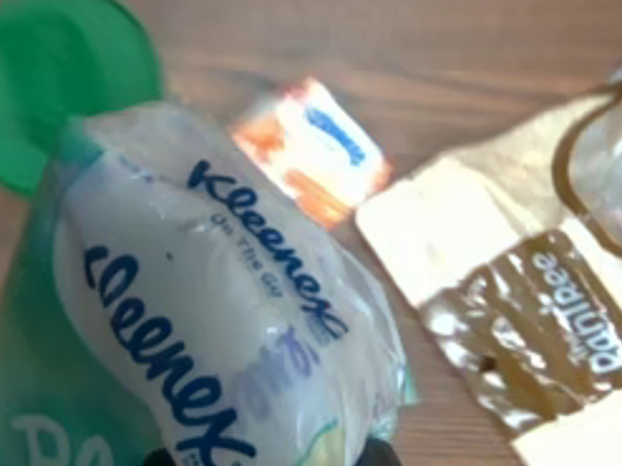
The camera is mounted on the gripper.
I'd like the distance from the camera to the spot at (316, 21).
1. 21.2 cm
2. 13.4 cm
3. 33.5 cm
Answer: 3. 33.5 cm
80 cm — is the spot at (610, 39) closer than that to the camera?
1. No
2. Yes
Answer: 2. Yes
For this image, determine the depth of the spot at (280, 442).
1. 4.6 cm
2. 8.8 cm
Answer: 2. 8.8 cm
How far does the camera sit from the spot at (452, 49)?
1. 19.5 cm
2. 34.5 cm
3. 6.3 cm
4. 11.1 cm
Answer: 2. 34.5 cm
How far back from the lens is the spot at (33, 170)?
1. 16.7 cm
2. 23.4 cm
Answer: 2. 23.4 cm
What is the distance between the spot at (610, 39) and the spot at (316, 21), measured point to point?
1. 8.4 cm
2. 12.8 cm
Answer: 2. 12.8 cm
